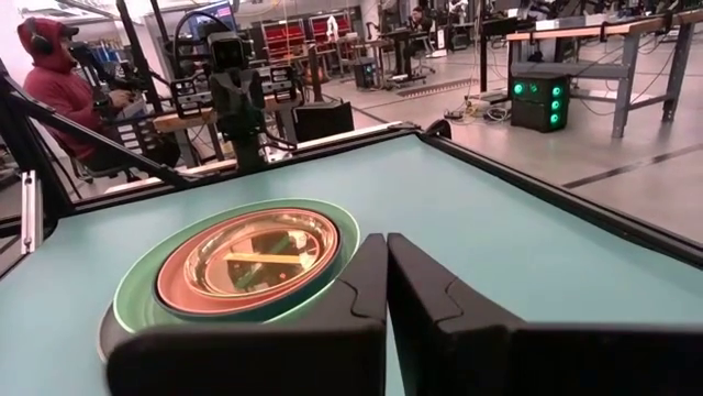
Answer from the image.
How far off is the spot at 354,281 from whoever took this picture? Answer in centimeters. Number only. 7.5
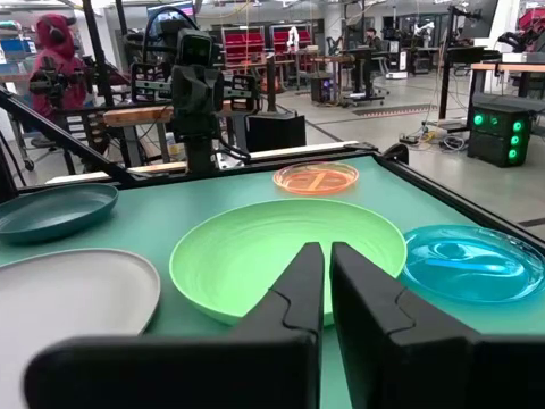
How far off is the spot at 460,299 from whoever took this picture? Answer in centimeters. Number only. 33.3
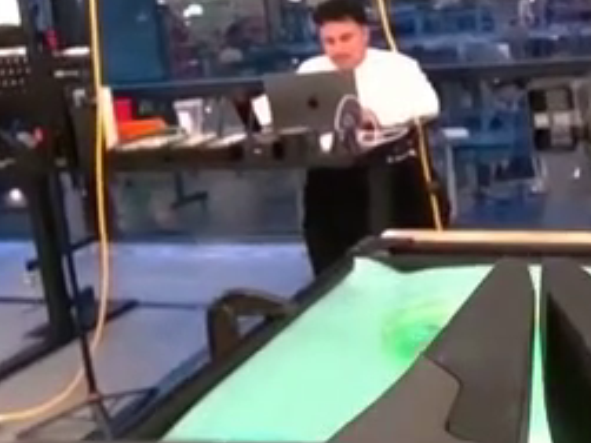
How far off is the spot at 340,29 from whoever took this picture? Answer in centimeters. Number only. 285.7
